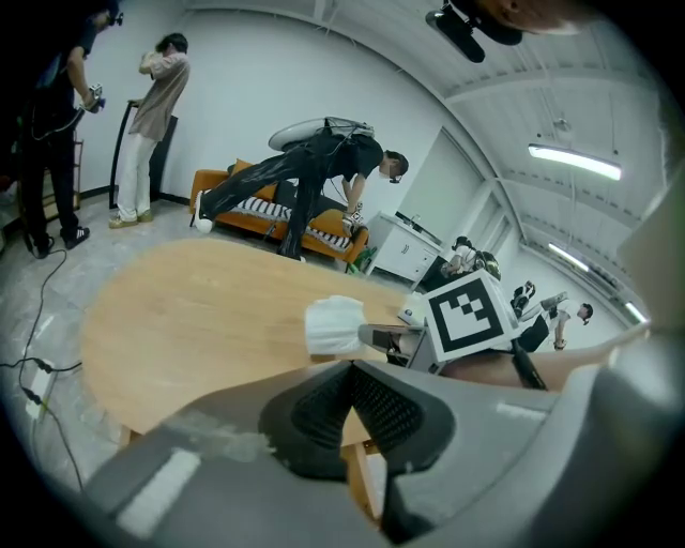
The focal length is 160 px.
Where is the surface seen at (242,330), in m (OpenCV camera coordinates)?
(-0.173, 0.084, 0.234)

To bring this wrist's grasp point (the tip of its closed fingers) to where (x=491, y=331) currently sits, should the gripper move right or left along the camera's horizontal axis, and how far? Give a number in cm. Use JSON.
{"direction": "right", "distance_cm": 9.9}

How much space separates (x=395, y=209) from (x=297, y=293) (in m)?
2.172

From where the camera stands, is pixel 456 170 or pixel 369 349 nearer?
pixel 369 349

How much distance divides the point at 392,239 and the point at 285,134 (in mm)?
1486

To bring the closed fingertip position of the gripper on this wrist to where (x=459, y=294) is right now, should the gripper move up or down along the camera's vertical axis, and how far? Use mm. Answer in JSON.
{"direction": "up", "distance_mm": 40}

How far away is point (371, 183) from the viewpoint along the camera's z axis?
188.7 cm

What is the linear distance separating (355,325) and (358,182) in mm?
1190

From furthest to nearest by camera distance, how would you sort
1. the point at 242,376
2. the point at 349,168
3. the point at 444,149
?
the point at 444,149, the point at 349,168, the point at 242,376

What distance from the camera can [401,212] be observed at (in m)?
2.290

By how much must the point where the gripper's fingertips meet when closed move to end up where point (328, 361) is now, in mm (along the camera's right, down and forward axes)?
(-42, 90, 154)

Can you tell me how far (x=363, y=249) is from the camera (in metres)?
2.065

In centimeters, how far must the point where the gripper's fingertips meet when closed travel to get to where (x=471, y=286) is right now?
10.9

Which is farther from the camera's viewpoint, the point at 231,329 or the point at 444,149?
the point at 444,149

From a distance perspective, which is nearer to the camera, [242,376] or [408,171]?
[242,376]

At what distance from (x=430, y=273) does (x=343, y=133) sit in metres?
2.389

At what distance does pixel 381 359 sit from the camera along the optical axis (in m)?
0.320

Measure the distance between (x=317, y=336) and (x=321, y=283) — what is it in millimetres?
252

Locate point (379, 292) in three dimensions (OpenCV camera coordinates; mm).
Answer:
(123, 52, 614)

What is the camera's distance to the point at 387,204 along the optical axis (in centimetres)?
207.6

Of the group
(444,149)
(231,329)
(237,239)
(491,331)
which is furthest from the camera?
(444,149)

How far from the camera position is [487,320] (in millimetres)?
99

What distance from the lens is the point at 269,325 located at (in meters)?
0.269

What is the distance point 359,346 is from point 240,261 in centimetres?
36.0

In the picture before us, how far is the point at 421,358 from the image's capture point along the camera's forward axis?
132 millimetres

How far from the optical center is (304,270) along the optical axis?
50.0cm

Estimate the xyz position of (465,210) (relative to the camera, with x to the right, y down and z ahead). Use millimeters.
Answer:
(2212, -1299, 2519)
